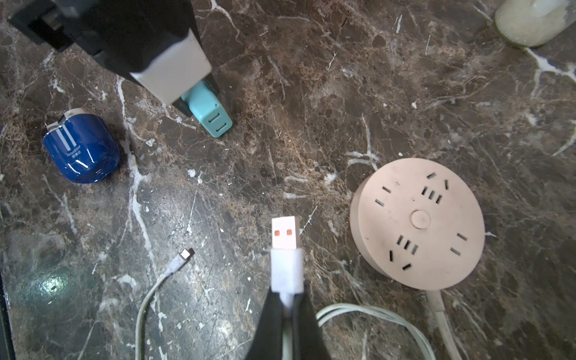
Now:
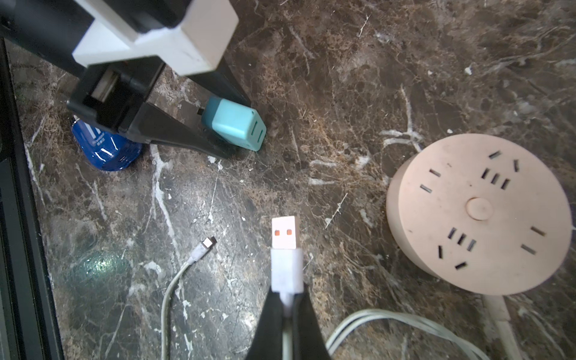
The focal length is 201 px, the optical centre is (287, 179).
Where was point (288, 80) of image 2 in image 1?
[266, 103]
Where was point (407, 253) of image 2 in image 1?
[366, 257]
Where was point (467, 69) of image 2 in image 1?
[413, 104]
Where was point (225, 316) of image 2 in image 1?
[202, 325]
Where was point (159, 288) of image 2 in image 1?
[133, 301]
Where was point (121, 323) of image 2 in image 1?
[89, 341]
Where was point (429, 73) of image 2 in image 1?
[384, 105]
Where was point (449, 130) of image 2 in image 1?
[400, 154]
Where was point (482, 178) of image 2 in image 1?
[422, 194]
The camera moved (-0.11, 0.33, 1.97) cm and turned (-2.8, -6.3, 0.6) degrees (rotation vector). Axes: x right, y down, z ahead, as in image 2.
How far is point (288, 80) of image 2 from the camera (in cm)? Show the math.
In image 1: (266, 103)
Lens distortion: small, but non-square pixels can throw off triangulation
Depth ≈ 20.9 cm
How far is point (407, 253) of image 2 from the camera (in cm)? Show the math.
In image 1: (366, 257)
Lens distortion: small
Corrected for the turn = (366, 257) rotated by (2.8, 6.3, -0.6) degrees = (392, 249)
Shift in x = 392 - 407 = -15 px
Pixels from centre = 392 - 287 = 105 px
Depth = (focal length × move right - pixels from centre × move ahead) / shift = (201 × (-0.11) - 105 × 1.97) / (-15) = (-22.11 - 206.85) / (-15) = -228.96 / (-15) = 15.3 cm
